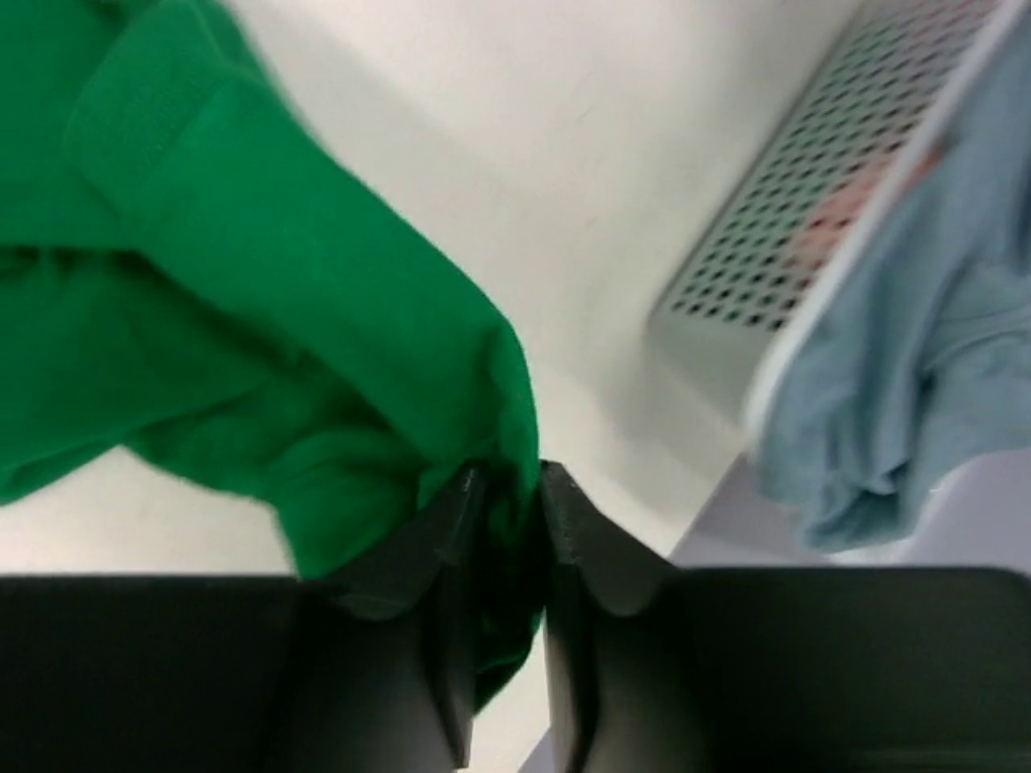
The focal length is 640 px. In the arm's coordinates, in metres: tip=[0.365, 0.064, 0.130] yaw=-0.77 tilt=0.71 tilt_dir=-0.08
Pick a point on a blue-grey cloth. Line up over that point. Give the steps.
Blue-grey cloth: pixel (919, 356)
Spot straight below the gripper: (471, 440)
Offset right in the picture ~ 0.209 m
Offset up in the picture ~ -0.022 m, after correcting for the viewing angle (in raw pixels, the point is above the landing spot)
Picture right, in the arm's axes = (cos(yaw), sin(yaw)) = (cos(-0.77), sin(-0.77)) = (0.718, -0.696)
Picture up, in the arm's axes = (-sin(yaw), cos(yaw)) = (0.696, 0.718)
Move = offset right * picture right + offset up * picture up = 0.209 * (0.718, -0.696) + (-0.022) * (0.696, 0.718) = (0.135, -0.161) m
New position = tip + move = (0.365, 0.064) + (0.135, -0.161) = (0.500, -0.097) m
Length of the move = sqrt(0.135**2 + (-0.161)**2) = 0.210 m
Lined up already (within 0.02 m)? 0.210 >= 0.02, so no
